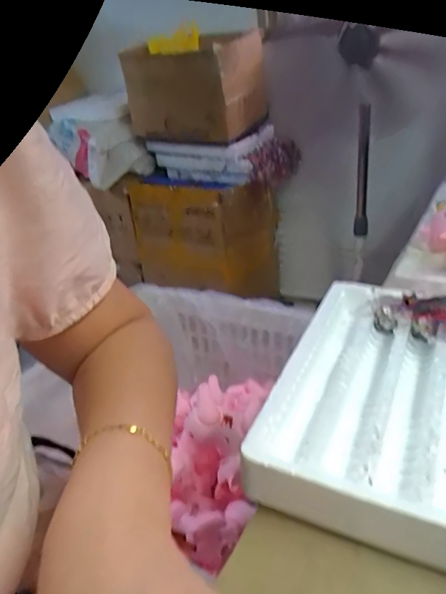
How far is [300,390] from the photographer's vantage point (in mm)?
348

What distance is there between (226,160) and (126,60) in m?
0.399

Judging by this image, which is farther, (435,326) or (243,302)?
(243,302)

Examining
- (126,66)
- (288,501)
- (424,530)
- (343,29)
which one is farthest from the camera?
(126,66)

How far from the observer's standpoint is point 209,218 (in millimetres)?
1404

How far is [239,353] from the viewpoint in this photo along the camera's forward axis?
1.186m

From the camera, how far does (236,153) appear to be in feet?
4.547

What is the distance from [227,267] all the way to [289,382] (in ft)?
3.704

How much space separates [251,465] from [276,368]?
34.83 inches

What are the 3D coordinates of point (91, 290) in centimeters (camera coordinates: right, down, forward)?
(-8.3, -0.4, 29.2)

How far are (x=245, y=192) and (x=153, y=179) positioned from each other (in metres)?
0.331

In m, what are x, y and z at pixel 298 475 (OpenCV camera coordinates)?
(0.044, 0.103, 0.270)

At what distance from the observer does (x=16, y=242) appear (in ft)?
0.813

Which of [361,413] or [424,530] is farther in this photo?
[361,413]

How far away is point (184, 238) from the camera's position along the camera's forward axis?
1472mm

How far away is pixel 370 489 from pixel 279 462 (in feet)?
0.174

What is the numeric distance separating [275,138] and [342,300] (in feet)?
3.846

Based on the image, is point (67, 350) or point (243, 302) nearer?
point (67, 350)

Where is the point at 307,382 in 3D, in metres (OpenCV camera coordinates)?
(0.065, 0.066, 0.360)

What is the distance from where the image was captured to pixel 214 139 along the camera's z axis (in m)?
1.410

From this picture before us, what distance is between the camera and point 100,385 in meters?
0.305

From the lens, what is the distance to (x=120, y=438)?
0.223 meters

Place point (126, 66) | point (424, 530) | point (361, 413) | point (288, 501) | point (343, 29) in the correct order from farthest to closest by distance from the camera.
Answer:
point (126, 66), point (343, 29), point (361, 413), point (288, 501), point (424, 530)
